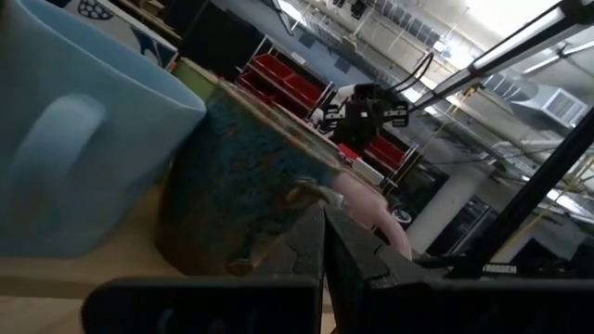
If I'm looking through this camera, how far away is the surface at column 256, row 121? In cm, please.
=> approx. 15.4 cm
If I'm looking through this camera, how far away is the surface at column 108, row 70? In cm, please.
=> approx. 10.8 cm
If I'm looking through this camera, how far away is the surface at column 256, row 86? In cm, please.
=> approx. 439.0 cm
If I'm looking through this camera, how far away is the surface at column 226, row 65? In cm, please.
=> approx. 449.4 cm
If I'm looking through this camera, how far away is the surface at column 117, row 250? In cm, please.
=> approx. 17.2 cm
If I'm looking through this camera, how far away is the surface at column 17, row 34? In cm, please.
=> approx. 10.0 cm
